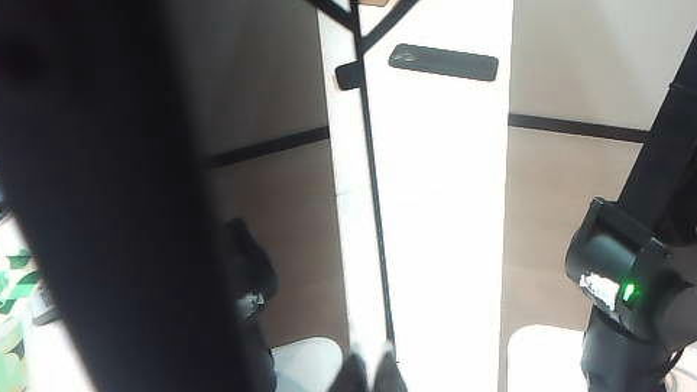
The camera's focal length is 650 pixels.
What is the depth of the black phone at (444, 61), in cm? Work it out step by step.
Real span ≈ 16.3 cm
Edge pixels: (391, 54), (497, 69)
Span in the image = √((497 − 391)² + (69 − 54)²) = 107 px
Depth = focal length × real span ÷ span in the image = 650 × 16.3 ÷ 107 = 99.0 cm
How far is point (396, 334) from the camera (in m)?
0.51
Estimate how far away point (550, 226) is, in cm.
187.1
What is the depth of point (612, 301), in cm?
41.9
